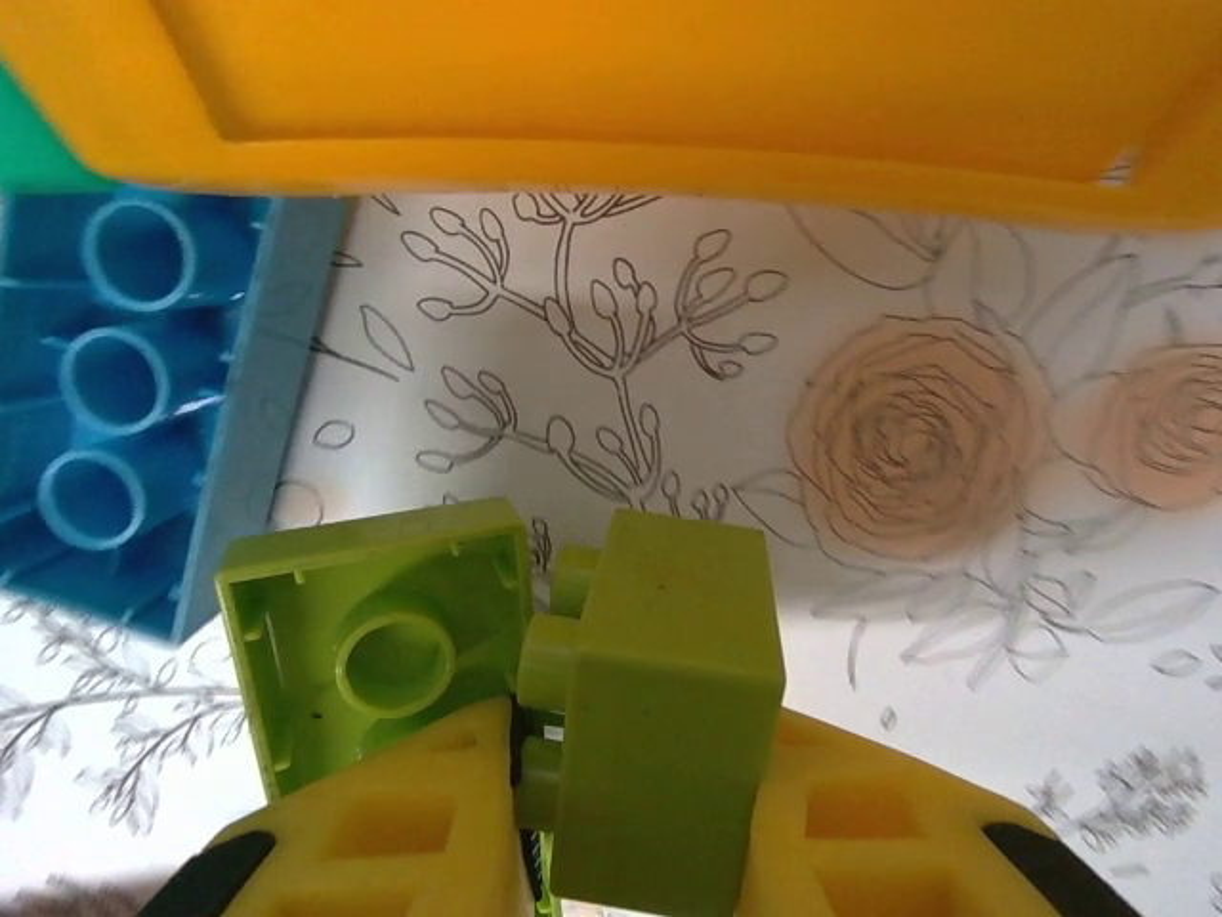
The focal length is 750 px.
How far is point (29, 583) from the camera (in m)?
0.097
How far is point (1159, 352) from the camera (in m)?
0.111
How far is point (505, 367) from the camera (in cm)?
11.2
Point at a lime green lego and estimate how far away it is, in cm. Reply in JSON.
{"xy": [663, 679], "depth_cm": 6.5}
